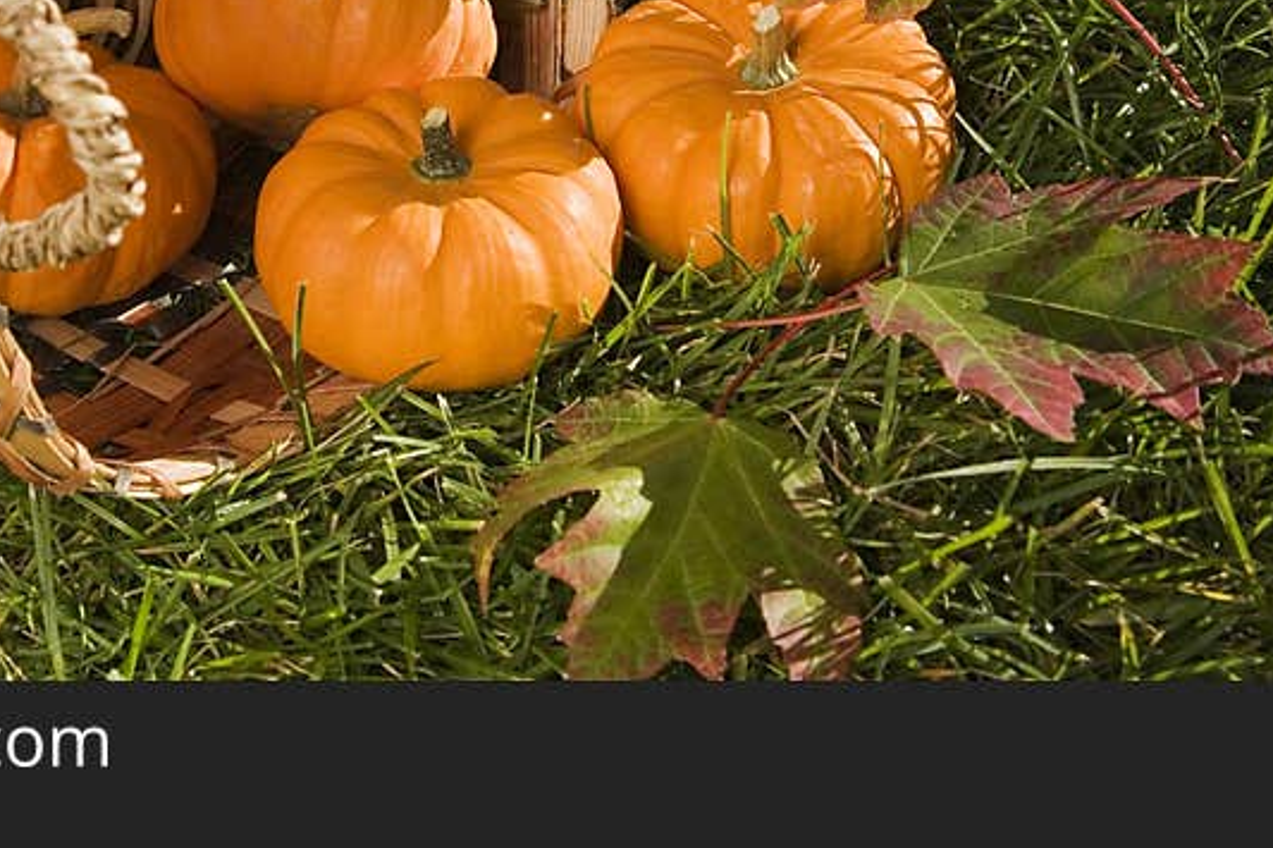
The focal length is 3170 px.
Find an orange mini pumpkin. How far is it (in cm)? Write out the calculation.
Position in the image: (765, 127)
Endpoints: (569, 89), (946, 156)
Apparent size = √((946 - 569)² + (156 - 89)²) = 383 px
True size ≈ 8.3 cm
Distance from the camera = focal length × true size / apparent size = 3170 × 8.3 / 383 = 68.7 cm
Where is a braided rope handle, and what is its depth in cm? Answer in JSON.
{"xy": [5, 13], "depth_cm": 56.0}
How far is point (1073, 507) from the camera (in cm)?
63.3
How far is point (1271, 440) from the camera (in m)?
0.624
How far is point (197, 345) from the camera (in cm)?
70.0
